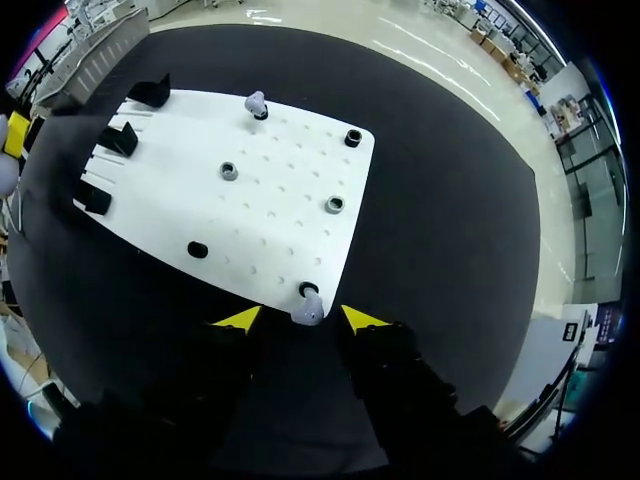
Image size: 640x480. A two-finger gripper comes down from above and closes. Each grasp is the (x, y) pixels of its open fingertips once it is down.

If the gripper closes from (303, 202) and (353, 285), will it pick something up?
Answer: No

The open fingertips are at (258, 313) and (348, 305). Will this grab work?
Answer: Yes

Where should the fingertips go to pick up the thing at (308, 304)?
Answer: [[297, 272], [315, 329]]

